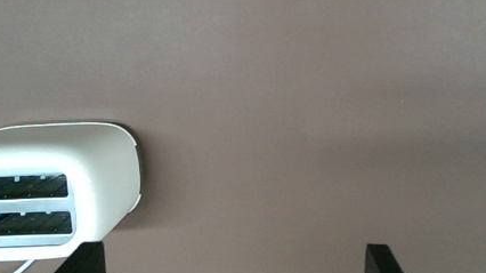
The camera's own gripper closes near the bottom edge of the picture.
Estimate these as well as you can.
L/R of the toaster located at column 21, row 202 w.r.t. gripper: left
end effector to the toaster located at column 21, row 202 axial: 333mm
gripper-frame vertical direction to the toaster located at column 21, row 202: down
